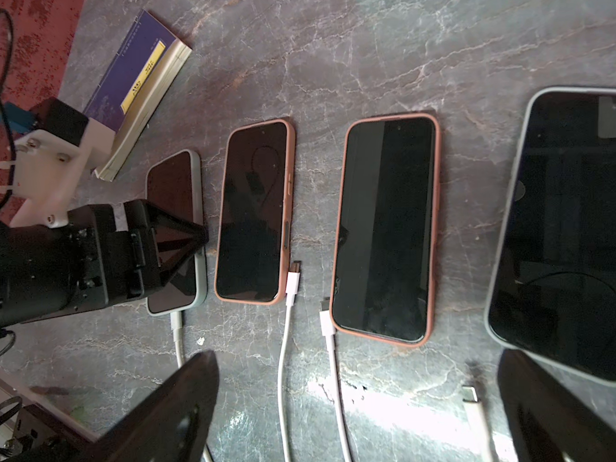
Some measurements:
How far are the tips of the gripper jaws from the stiff plug at pixel (175, 318)?

around 263 mm

